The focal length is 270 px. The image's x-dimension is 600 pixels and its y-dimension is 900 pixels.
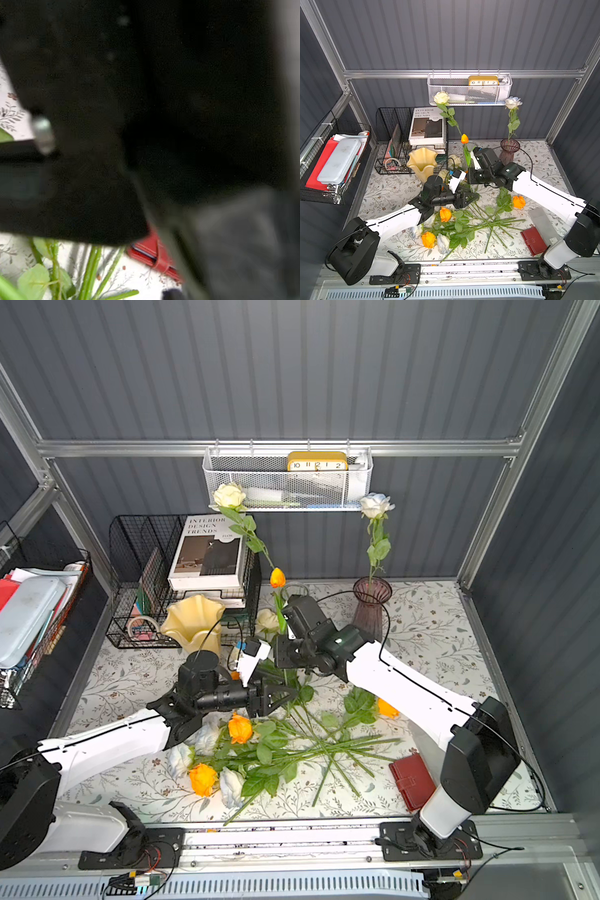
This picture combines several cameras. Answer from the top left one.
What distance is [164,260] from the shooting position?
1.290 feet

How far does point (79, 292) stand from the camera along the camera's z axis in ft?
0.922

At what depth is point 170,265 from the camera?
1.298 ft

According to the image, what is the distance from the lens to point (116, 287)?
334mm
